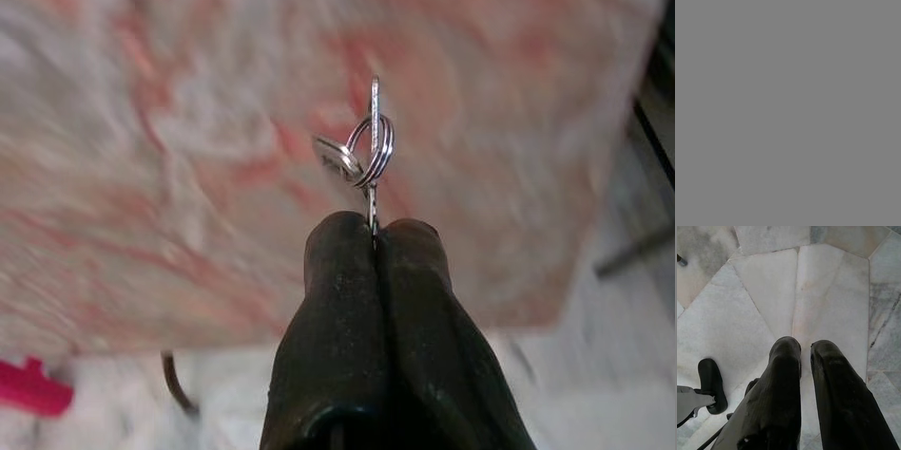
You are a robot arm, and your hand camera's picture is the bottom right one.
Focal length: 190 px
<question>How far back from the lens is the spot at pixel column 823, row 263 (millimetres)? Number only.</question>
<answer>630</answer>
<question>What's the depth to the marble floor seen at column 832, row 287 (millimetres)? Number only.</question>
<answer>631</answer>
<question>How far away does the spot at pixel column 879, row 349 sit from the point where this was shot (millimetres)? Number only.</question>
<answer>627</answer>
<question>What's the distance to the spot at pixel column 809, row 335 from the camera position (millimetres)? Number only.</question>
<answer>641</answer>
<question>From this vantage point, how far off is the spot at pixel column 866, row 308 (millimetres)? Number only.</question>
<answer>625</answer>
